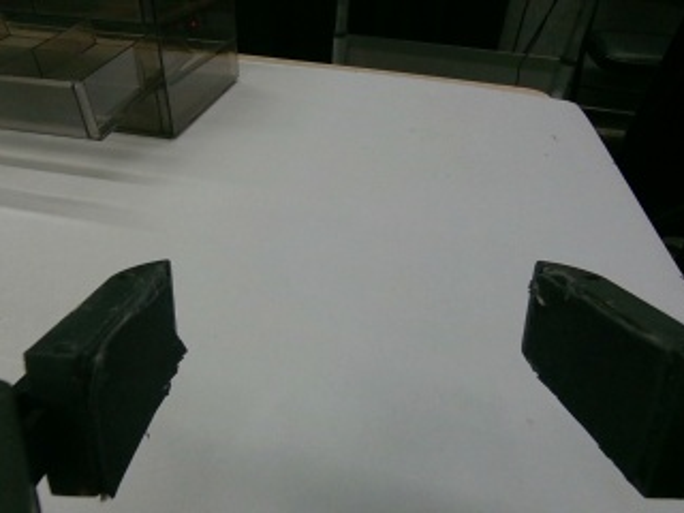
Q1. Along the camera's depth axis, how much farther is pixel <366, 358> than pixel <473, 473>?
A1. 3.1 cm

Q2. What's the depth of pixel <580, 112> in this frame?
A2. 36.8 cm

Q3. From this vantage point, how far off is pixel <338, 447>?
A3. 14.1 cm

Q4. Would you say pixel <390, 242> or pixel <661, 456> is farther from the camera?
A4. pixel <390, 242>

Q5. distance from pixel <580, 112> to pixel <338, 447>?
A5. 33.8 cm

